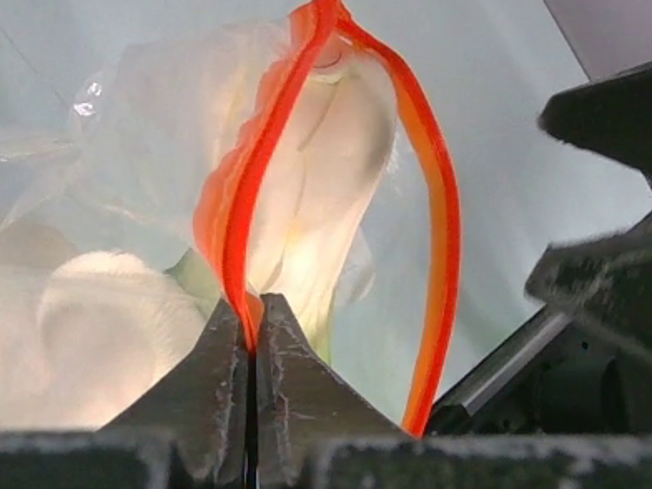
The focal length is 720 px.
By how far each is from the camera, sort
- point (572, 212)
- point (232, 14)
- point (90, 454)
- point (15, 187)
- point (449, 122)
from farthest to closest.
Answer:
point (572, 212) → point (449, 122) → point (232, 14) → point (15, 187) → point (90, 454)

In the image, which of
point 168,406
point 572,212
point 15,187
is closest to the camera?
point 168,406

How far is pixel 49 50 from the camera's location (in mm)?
397

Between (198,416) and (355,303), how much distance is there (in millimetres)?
385

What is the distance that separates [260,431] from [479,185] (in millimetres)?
486

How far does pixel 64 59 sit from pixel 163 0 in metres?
0.081

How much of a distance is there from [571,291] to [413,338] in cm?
33.0

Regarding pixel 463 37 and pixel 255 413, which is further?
pixel 463 37

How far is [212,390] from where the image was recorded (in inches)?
3.66

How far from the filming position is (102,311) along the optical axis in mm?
215

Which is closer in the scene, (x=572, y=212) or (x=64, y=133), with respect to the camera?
(x=64, y=133)

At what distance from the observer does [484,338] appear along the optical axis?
0.517 meters

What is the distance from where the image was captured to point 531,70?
2.001 feet

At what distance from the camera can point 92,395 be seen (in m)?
0.208

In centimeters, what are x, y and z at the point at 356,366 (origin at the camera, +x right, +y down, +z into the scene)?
(1.8, 7.7, 45.7)

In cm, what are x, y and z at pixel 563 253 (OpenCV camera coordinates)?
(5.2, 0.2, 16.3)

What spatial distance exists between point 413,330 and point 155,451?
45.7 cm

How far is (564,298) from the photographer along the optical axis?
16.1cm

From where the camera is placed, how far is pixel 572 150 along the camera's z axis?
2.006ft

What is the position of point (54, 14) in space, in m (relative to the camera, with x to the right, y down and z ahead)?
(-0.160, -0.135, 0.404)

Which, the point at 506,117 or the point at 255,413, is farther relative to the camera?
the point at 506,117

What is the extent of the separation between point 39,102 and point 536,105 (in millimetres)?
398

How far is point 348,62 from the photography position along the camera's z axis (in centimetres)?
18.4
